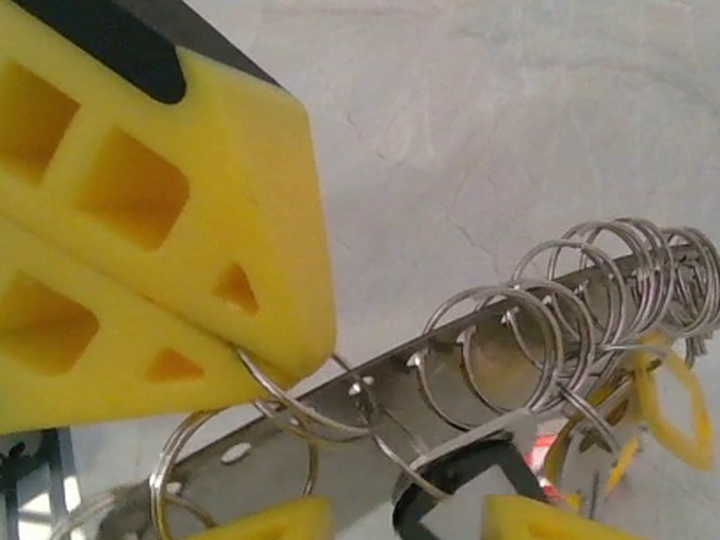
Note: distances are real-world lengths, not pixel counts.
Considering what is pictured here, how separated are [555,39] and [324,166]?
0.141 m

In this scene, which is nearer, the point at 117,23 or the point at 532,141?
the point at 117,23

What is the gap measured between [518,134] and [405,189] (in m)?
0.062

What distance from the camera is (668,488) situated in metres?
0.238

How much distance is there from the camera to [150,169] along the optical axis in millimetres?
78

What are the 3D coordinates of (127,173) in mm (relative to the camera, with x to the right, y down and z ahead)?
(-25, -11, 76)

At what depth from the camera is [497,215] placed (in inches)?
12.70

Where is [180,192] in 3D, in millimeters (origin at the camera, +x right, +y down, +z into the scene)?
(-21, -9, 82)

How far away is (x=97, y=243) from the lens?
74 millimetres

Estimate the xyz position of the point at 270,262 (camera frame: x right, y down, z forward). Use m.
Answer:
(-0.010, -0.001, 0.077)

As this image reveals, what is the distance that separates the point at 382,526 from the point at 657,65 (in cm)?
24.6

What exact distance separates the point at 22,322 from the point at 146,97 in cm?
3.1

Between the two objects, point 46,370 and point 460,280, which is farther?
point 460,280

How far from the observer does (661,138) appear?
305 millimetres

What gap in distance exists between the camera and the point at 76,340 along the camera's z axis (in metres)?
0.084

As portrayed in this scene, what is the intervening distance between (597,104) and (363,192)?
125 millimetres

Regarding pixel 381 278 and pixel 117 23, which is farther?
pixel 381 278

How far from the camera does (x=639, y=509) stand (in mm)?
239

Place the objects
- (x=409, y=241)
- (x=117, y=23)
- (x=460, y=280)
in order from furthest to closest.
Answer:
(x=409, y=241) → (x=460, y=280) → (x=117, y=23)

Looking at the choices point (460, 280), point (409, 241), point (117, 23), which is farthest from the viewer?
point (409, 241)

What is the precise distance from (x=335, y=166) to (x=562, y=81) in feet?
0.418

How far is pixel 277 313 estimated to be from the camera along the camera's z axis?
0.079 metres

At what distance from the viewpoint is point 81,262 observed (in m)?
0.075
